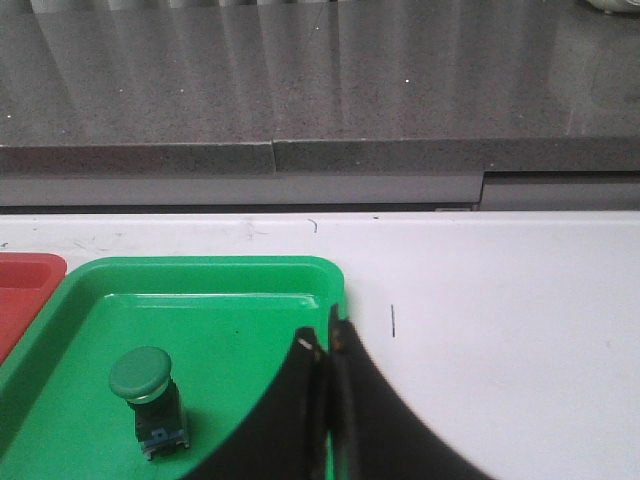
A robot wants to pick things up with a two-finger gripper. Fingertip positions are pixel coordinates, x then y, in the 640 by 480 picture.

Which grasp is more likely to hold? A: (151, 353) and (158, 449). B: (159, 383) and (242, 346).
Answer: A

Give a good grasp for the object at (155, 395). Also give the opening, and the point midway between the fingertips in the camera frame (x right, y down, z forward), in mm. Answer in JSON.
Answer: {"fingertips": [[104, 421], [195, 376]], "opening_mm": 60, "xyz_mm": [-108, 111, 324]}

